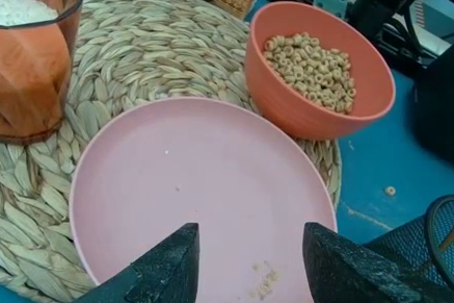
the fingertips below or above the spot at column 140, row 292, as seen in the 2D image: above
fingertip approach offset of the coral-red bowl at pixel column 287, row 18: 28cm
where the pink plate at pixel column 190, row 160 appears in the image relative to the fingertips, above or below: above
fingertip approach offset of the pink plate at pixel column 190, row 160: 18cm
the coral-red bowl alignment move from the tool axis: right 5cm, up 10cm
